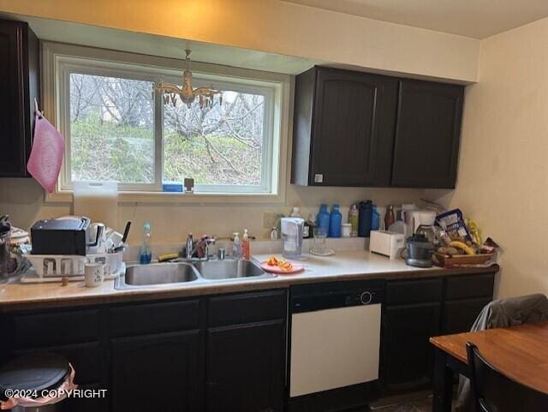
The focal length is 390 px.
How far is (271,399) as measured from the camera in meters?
2.11

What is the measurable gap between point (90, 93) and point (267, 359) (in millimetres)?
1862

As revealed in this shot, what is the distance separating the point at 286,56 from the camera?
2.23m

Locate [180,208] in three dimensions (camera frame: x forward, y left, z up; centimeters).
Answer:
(251, 60, -2)

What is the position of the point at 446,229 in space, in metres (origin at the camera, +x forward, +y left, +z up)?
(2.78, -1.23, -0.17)

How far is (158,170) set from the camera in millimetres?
2504

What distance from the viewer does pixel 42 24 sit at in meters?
1.88

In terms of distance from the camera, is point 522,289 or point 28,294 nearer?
point 28,294

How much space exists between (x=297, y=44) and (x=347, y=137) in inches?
26.1

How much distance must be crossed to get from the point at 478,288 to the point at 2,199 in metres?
2.93

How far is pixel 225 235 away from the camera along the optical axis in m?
2.63

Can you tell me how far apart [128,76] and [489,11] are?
216 centimetres

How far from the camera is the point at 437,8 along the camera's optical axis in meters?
2.21

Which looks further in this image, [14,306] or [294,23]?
[294,23]

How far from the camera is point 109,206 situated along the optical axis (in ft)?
7.62

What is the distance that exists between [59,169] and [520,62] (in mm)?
2817

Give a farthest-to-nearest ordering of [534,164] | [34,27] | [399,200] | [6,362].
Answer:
[399,200]
[534,164]
[34,27]
[6,362]

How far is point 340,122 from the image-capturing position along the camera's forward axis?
250 centimetres

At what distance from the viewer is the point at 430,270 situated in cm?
238

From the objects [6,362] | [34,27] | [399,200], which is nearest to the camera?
[6,362]

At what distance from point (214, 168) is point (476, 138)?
6.04 ft

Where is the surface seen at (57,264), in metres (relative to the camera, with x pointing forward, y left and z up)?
(1.87, 1.04, -0.28)

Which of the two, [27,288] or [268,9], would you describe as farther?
[268,9]
